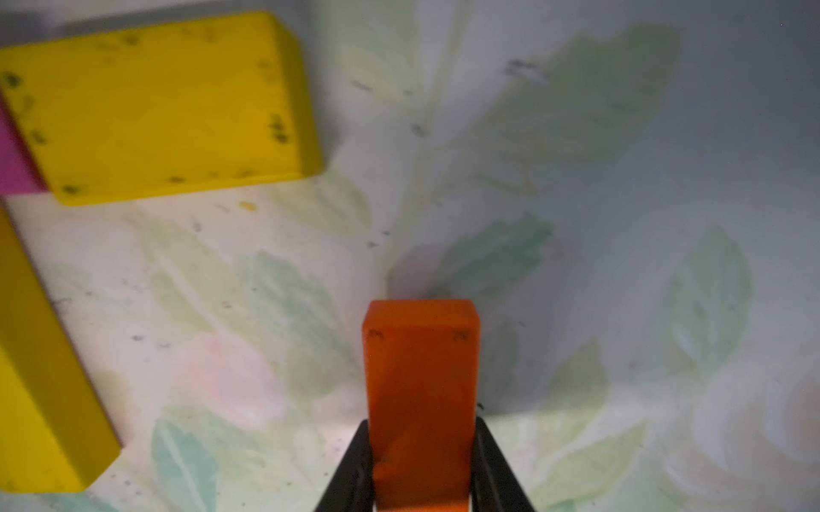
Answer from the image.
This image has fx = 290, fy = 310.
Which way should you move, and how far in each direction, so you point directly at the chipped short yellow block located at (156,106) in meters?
In the wrist camera view, aligning the jaws with the chipped short yellow block located at (156,106) takes a move of 0.054 m to the left and 0.088 m up.

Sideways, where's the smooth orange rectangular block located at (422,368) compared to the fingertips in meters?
The side-to-side move that centers the gripper on the smooth orange rectangular block located at (422,368) is 0.002 m to the right.

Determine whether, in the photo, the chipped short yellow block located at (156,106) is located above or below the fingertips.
The chipped short yellow block located at (156,106) appears above the fingertips in the photo.

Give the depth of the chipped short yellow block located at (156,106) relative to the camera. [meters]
From the look of it, the chipped short yellow block located at (156,106) is 0.060 m from the camera.

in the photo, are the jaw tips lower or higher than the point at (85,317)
The jaw tips are lower in the photo.

